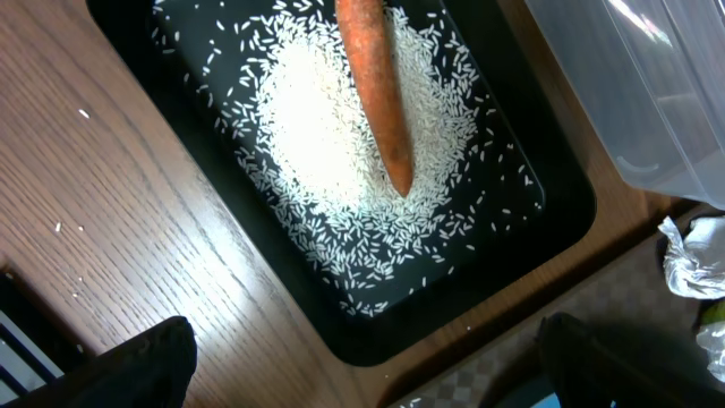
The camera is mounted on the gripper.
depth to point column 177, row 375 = 0.09 m
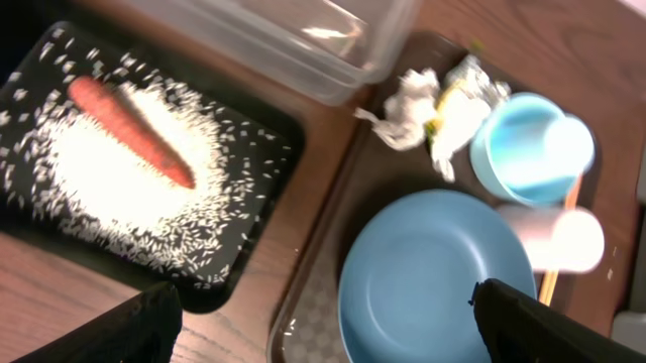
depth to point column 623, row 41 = 0.46 m
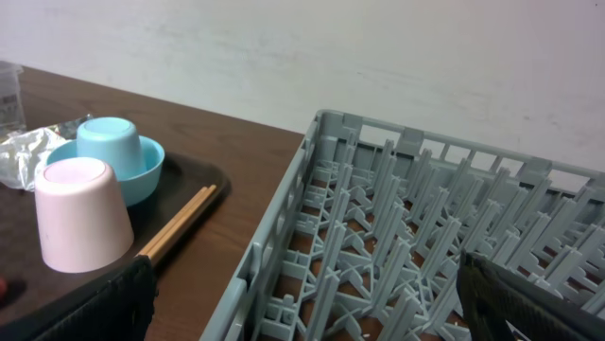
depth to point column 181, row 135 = 0.54 m
